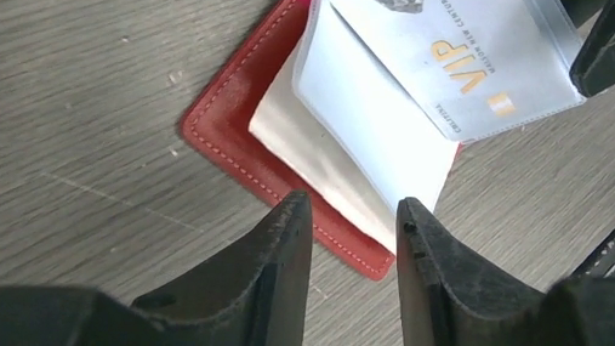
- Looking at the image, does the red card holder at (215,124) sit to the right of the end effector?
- nope
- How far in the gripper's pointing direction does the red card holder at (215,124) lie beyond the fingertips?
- Estimated 1.0 in.
